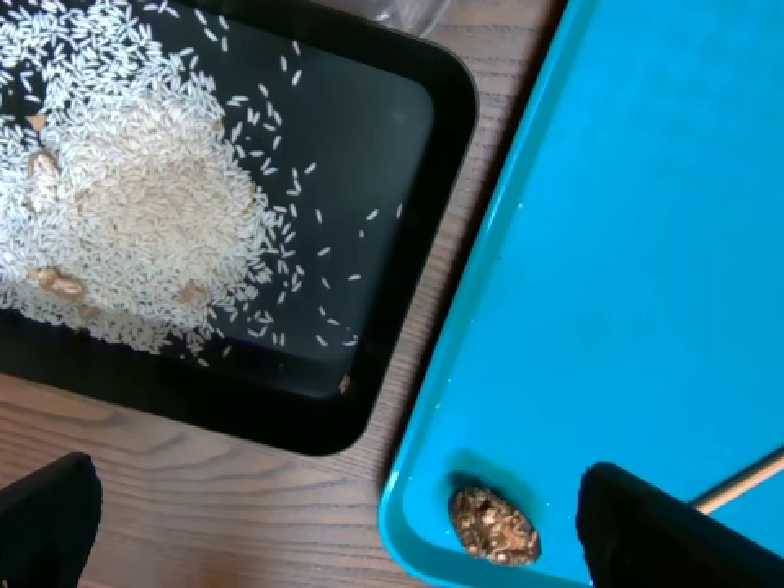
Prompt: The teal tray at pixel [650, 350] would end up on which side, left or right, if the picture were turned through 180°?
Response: left

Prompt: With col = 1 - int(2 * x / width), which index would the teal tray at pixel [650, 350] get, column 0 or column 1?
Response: column 0

